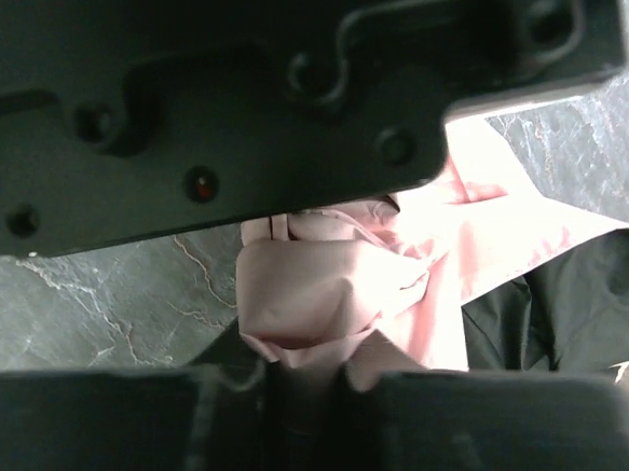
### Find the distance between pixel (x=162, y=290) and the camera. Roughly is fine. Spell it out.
fourteen centimetres

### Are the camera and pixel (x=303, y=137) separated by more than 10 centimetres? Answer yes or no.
no

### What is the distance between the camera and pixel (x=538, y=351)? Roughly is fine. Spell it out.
twenty-five centimetres

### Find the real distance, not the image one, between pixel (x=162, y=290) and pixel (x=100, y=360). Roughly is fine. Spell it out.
three centimetres

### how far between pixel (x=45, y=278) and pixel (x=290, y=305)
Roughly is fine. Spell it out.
eight centimetres

